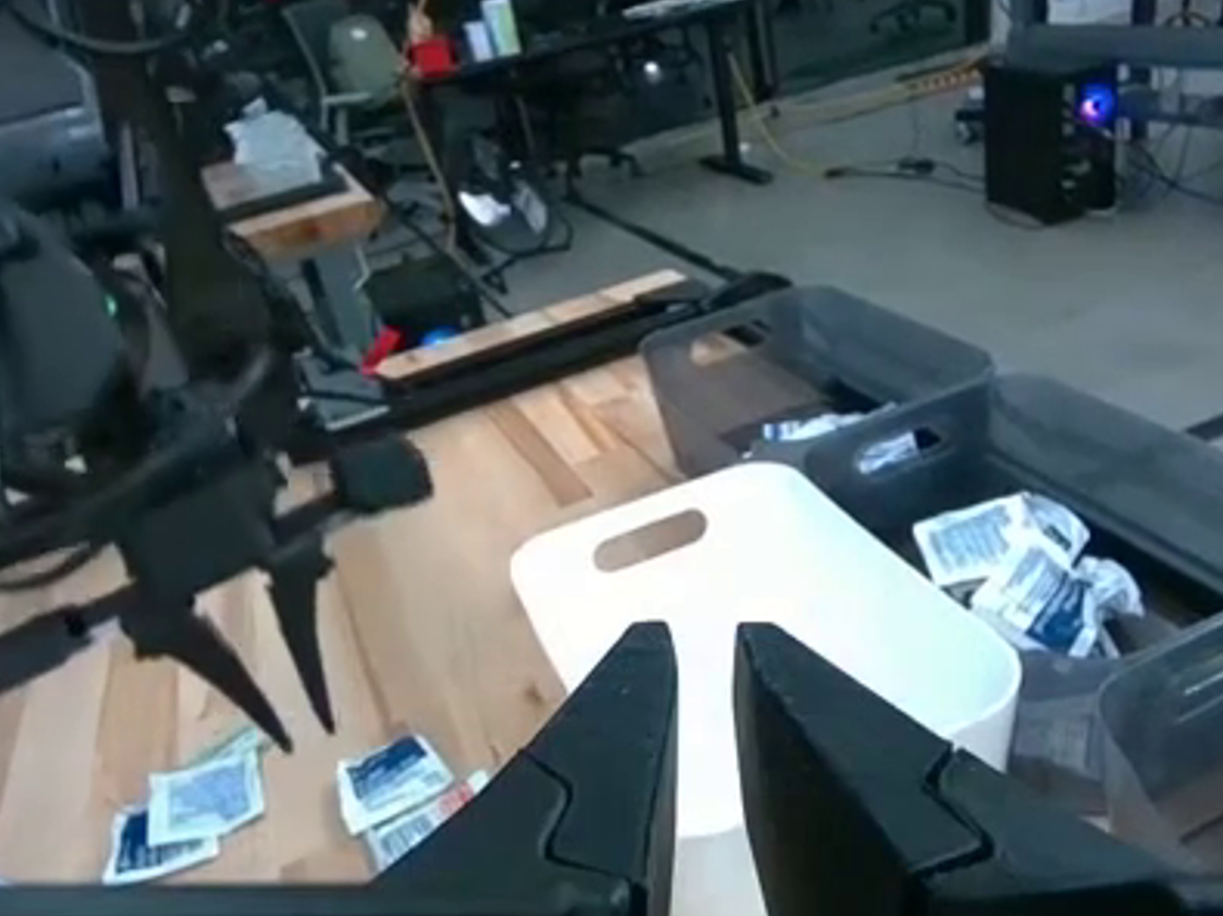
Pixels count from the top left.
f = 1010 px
check: width of the dark computer tower at (1051, 103) < 18 cm?
Options: Yes | No
Answer: No
